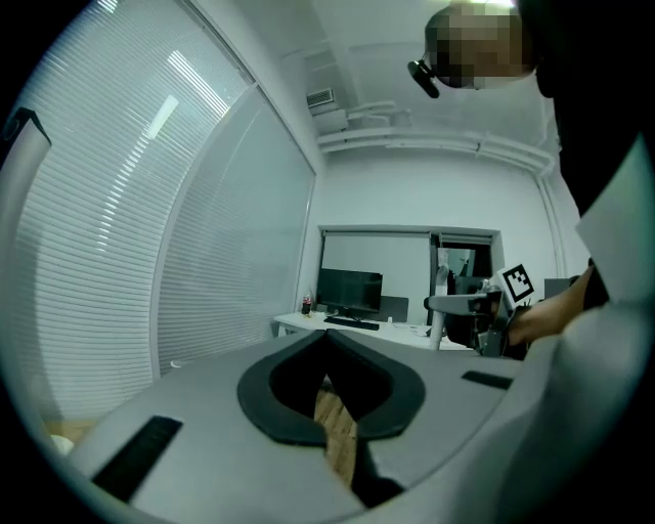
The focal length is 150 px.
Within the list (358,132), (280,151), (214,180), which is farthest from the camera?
(358,132)

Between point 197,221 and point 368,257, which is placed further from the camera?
point 368,257

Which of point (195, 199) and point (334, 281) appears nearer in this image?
point (195, 199)

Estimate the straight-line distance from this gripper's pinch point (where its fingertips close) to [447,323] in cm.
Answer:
25.7

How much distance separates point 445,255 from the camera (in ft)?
4.99

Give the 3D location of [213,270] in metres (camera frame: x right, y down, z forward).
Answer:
(-0.585, 0.062, 0.696)

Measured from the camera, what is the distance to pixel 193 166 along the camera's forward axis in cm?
52.0

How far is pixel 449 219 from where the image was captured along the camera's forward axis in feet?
4.53

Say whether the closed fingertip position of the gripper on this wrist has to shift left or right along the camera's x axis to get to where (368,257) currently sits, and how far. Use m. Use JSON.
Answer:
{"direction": "right", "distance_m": 0.486}

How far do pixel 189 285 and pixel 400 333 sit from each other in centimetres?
131.9

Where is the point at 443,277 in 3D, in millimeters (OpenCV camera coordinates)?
(208, 34, 233)

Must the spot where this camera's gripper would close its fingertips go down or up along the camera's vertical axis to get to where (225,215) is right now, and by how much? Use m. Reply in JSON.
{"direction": "up", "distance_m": 0.293}

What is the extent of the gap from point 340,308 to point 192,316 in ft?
3.92

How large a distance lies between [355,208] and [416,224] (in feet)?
2.31

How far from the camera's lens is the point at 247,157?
81.5cm

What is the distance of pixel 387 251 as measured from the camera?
167.8 cm

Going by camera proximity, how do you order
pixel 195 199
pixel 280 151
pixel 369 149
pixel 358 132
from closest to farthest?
pixel 195 199, pixel 280 151, pixel 358 132, pixel 369 149

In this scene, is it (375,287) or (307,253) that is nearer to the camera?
(375,287)

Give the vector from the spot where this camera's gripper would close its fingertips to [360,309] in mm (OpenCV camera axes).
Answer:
(311, 415, 1248)

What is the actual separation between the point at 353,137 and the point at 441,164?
117.2cm

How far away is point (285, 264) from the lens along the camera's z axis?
1312 mm

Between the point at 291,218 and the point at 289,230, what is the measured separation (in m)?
0.12

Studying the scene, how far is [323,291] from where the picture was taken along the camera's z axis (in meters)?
1.52

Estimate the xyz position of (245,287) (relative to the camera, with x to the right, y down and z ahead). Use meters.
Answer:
(-0.515, 0.181, 0.908)

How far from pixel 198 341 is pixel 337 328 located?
88.0 centimetres

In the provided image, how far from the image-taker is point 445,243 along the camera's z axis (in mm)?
1530

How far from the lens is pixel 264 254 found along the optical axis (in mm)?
1068
